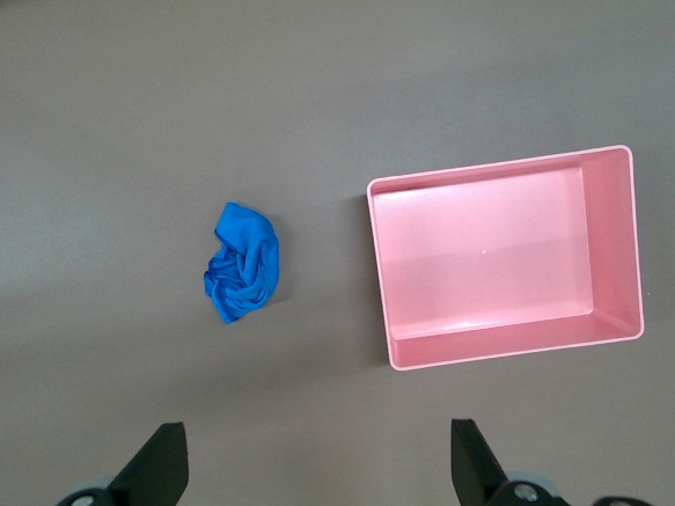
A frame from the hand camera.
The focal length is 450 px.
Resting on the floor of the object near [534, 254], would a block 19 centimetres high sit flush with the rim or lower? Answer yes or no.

No.

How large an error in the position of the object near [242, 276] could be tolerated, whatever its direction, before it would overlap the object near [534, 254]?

13 centimetres.

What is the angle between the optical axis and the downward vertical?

6°.

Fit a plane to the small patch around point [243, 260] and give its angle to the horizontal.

40°.

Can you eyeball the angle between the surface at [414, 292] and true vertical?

88°.

